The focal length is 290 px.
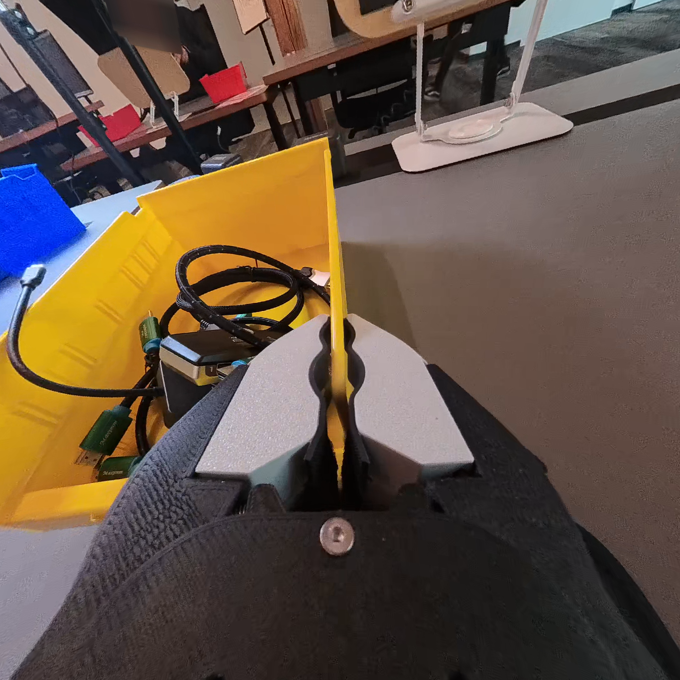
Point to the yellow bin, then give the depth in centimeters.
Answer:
[235, 217], 31.6 centimeters

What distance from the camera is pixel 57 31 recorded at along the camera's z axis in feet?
9.979

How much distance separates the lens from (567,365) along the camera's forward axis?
183 mm

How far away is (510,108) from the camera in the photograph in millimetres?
437

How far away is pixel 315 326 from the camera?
0.379 feet

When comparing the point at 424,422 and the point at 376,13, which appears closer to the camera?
the point at 424,422

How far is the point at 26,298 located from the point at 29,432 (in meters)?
0.090

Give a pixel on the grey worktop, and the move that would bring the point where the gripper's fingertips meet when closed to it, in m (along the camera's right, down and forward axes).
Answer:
(515,294), offset (0.141, -0.027, 0.085)

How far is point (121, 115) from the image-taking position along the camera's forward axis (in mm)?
1582

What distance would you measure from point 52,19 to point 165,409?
5.420 metres

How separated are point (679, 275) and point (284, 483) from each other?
0.300m

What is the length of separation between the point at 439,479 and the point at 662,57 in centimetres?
78.8

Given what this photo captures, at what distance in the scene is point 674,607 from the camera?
0.112 metres

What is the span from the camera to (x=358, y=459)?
7.6 centimetres

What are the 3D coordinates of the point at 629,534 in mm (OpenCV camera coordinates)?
(130, 87, 128)

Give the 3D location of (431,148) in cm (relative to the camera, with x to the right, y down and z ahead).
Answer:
(14.2, -29.5, 43.9)

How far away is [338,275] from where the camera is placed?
0.458ft

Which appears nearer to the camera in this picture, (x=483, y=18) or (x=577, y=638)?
(x=577, y=638)

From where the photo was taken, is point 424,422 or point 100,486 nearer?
point 424,422
